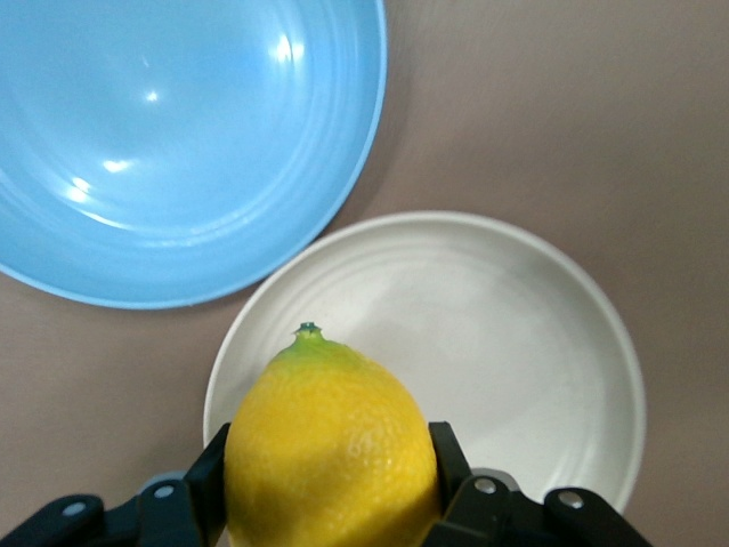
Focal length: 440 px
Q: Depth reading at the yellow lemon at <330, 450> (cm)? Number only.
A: 11.7
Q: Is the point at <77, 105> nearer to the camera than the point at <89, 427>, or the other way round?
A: point at <77, 105>
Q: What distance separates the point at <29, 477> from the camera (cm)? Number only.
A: 24.1
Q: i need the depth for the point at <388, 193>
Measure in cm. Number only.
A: 21.8
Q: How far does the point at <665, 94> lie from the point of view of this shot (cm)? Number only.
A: 21.3
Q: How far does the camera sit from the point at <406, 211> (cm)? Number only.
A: 21.7
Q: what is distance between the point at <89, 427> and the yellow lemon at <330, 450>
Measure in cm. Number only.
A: 18.8
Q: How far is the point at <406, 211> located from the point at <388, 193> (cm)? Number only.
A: 1.3
